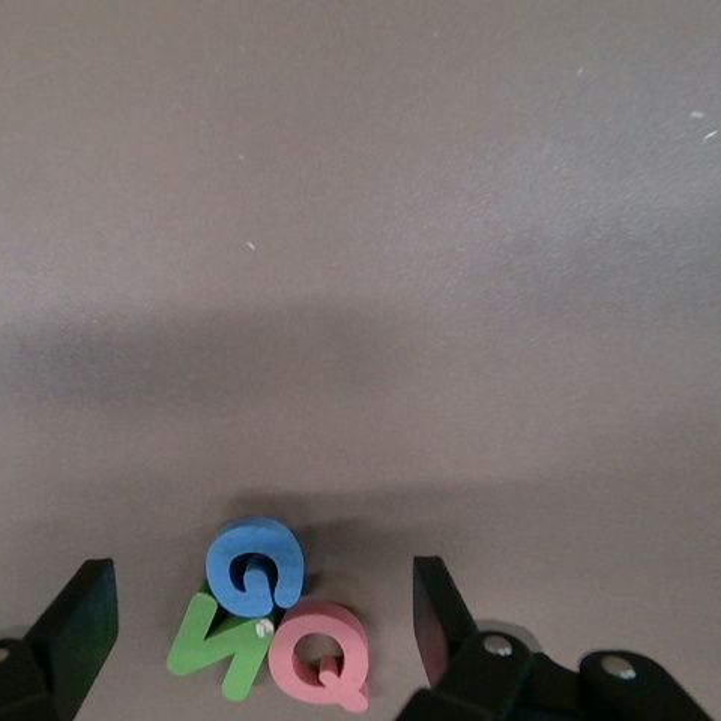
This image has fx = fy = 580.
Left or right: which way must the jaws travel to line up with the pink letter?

Right

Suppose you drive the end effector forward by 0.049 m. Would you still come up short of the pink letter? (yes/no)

No

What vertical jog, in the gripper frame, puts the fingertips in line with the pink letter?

0.048 m down

